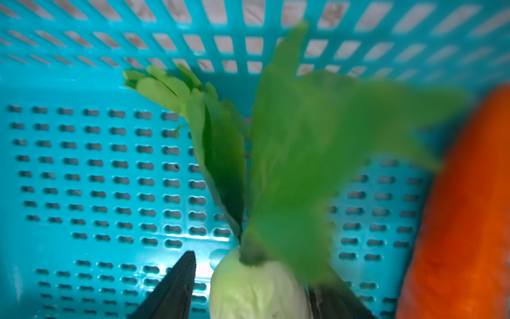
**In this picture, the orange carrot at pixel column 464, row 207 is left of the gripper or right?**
right

